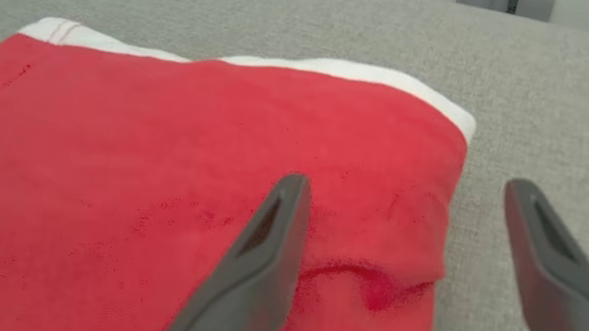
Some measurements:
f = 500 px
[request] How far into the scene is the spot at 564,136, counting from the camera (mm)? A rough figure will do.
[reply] 183 mm
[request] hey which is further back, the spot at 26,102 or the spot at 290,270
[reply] the spot at 26,102
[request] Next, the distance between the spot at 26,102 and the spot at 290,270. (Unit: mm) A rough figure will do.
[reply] 107 mm
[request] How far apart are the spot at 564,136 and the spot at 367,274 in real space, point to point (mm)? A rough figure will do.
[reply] 124 mm
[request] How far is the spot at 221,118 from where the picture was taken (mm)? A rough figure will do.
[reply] 135 mm
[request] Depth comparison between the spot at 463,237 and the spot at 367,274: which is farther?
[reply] the spot at 463,237
